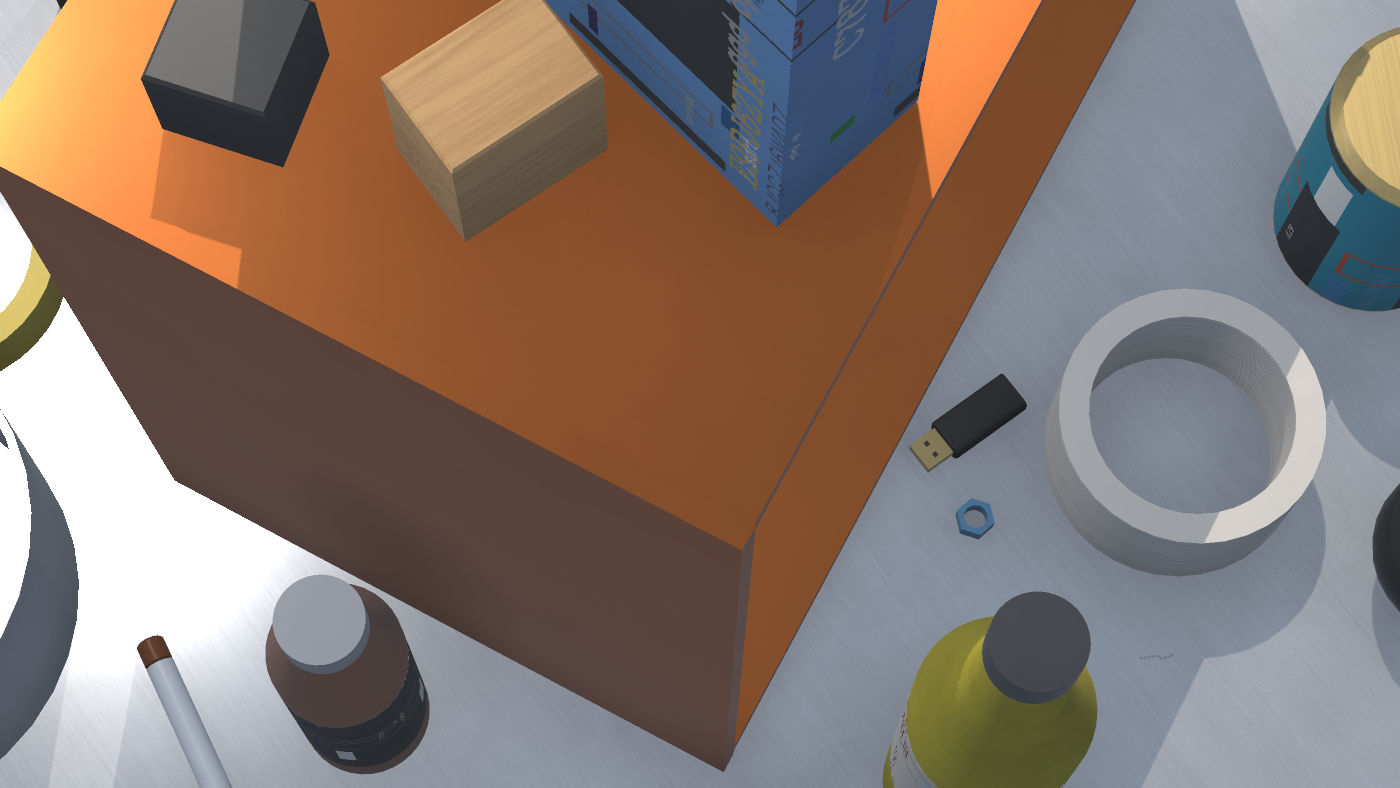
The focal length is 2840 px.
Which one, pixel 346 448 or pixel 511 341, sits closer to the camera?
pixel 511 341

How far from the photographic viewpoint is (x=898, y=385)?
1088 millimetres

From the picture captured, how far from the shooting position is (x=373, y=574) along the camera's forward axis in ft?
3.436

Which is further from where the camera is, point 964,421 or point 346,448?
point 964,421

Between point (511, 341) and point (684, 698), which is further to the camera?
point (684, 698)

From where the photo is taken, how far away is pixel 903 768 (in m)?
0.968

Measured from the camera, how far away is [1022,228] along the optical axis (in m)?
1.116

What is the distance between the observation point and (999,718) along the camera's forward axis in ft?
2.844

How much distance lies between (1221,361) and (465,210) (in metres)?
0.427

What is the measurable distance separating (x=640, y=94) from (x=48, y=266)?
0.657 ft

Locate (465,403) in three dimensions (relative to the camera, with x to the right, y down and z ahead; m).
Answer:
(-0.062, 0.003, 0.757)

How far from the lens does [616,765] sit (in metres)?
1.049

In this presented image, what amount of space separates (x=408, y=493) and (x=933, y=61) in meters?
0.223

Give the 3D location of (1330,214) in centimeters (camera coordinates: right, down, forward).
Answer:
(23.2, -6.6, 104.6)

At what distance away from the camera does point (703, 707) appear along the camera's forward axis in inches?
37.76

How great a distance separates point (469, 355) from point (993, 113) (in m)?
0.414

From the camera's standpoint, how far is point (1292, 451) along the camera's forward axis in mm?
1038
